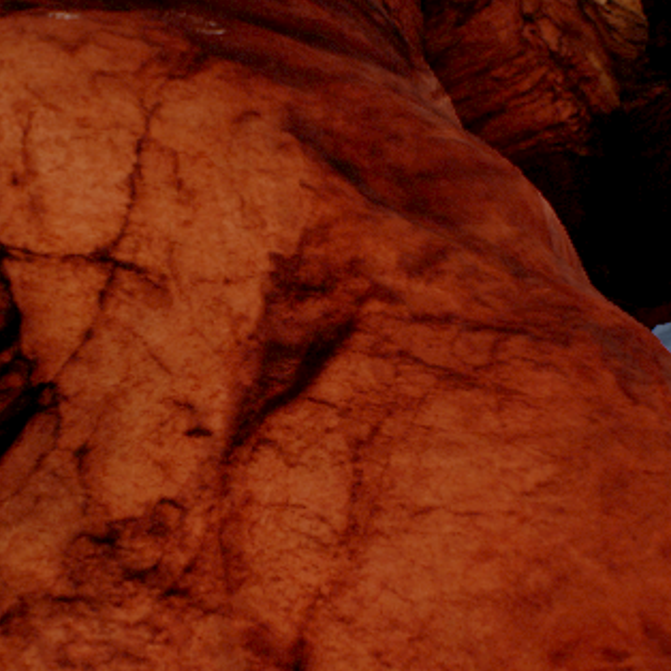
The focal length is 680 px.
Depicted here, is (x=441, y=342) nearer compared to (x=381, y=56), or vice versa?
(x=441, y=342)

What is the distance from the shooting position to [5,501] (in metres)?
6.17

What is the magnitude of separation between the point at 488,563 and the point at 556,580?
0.79m

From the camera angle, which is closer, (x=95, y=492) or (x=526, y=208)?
(x=95, y=492)

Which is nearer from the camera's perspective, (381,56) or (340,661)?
(340,661)

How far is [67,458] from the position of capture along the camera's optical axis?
642cm

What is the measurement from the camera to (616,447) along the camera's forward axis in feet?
25.6

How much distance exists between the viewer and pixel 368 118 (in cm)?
933

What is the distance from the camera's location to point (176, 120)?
833 cm

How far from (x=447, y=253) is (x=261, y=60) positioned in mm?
3512

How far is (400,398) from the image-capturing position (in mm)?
7267

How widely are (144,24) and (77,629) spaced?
7.61 metres

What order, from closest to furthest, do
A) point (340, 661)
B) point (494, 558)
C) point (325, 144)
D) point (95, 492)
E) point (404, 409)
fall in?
point (340, 661), point (95, 492), point (494, 558), point (404, 409), point (325, 144)

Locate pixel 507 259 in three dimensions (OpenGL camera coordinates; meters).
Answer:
(2.21, 0.94, -9.21)

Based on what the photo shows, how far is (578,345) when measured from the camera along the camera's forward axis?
27.7 feet

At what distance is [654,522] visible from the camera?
7.54m

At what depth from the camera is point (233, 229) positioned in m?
7.81

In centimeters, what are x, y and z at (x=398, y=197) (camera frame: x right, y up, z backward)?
(78, 172, -903)

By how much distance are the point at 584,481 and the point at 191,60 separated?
22.7 feet

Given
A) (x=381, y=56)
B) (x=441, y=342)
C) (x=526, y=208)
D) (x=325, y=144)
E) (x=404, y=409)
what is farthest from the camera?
(x=381, y=56)

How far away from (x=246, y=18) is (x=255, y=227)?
16.8 feet

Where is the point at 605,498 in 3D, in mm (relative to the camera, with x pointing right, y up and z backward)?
(2857, -1768, -7376)

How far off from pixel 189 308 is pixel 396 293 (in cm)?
233
